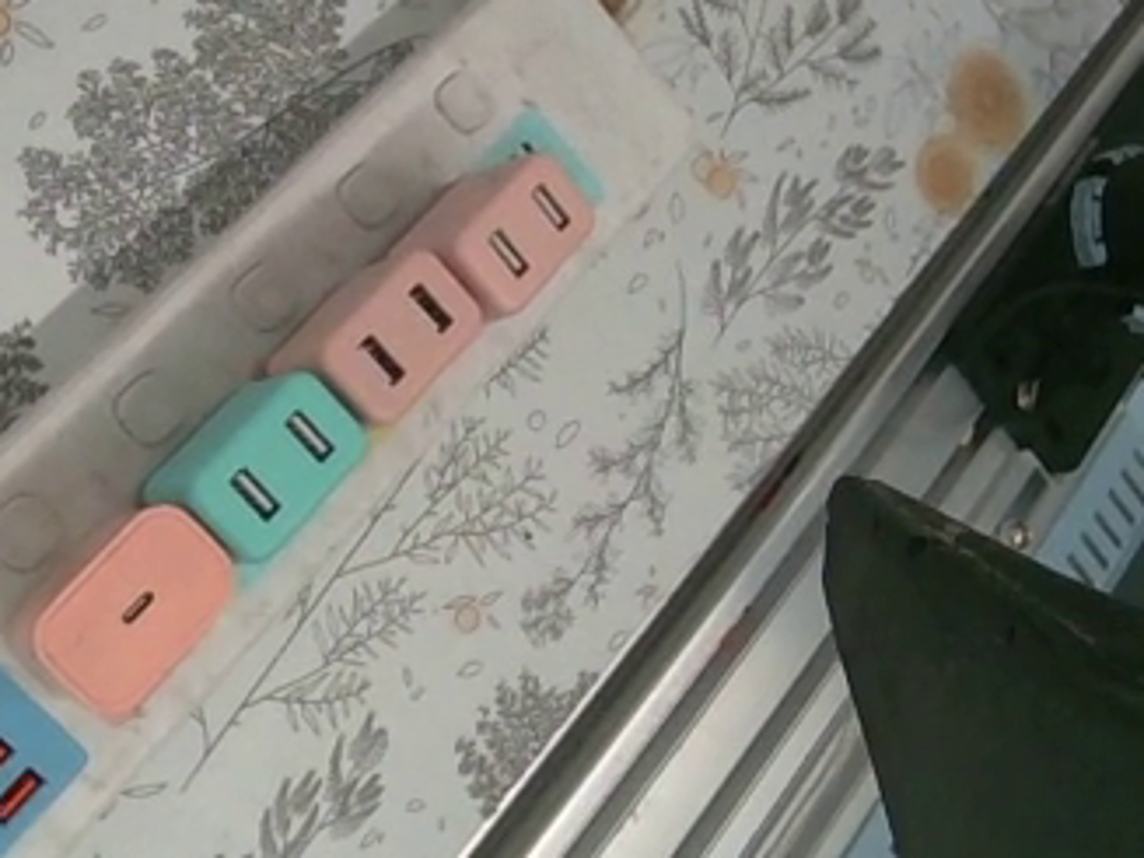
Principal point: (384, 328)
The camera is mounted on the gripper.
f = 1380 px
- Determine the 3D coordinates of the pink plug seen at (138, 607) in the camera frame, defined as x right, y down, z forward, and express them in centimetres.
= (-5.1, 5.8, 28.4)
